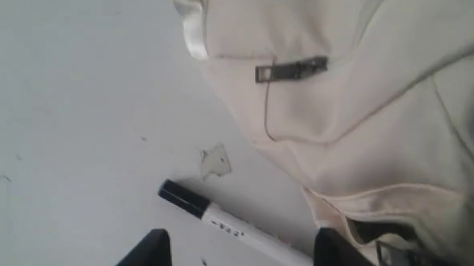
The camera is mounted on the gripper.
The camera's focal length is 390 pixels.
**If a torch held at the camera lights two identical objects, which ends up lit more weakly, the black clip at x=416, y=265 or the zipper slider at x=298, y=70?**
The zipper slider.

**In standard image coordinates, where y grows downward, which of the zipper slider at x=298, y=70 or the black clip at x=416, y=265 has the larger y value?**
The black clip.

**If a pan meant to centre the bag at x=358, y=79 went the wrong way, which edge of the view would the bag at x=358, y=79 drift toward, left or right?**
Right.

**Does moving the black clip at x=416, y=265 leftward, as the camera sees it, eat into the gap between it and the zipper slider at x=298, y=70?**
Yes.

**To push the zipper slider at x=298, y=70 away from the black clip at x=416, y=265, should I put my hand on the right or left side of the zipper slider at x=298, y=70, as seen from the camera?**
Right.

